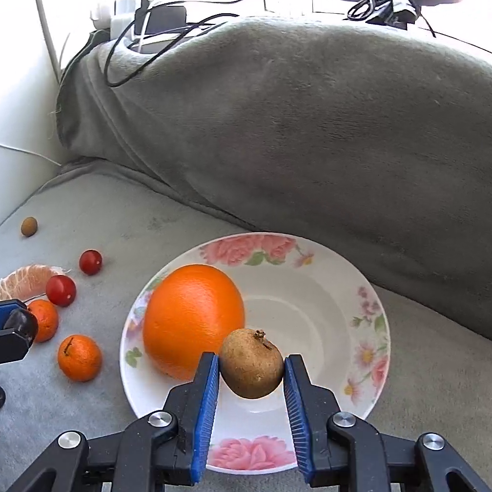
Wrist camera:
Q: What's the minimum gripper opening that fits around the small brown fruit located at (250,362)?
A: Approx. 2.4 centimeters
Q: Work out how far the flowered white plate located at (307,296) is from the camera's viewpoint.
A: Approx. 22.5 centimeters
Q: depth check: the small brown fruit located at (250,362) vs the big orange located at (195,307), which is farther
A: The big orange
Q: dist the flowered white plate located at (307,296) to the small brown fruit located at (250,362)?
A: Approx. 12.3 centimeters
